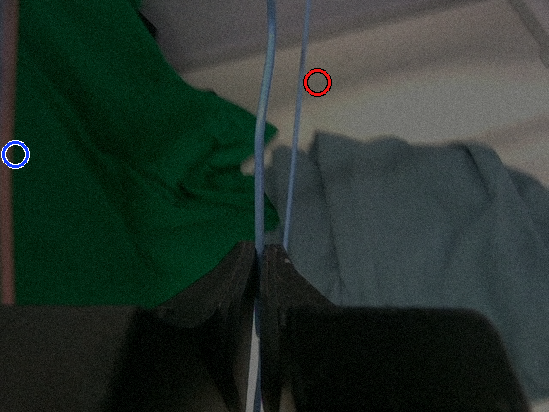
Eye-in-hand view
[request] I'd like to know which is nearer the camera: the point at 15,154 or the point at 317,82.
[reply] the point at 15,154
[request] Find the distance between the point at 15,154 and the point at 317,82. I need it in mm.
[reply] 449 mm
